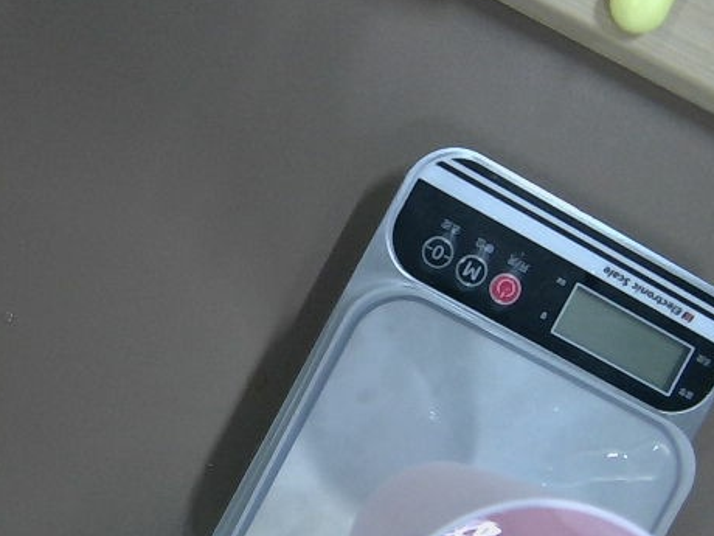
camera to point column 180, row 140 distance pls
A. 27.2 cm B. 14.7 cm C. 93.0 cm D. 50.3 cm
A.
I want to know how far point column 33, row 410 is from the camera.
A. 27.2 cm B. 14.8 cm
A.
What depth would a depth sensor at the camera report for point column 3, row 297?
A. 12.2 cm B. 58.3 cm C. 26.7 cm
C.
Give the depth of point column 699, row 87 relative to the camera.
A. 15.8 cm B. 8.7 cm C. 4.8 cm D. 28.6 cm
D.
